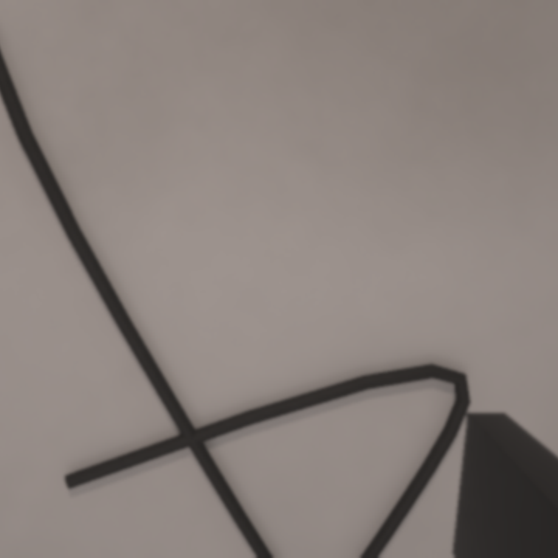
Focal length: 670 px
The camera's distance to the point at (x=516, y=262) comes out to 199 mm.
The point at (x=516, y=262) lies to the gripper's right.
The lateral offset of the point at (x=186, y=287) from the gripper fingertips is 9 mm right.
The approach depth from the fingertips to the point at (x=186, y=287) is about 107 mm.
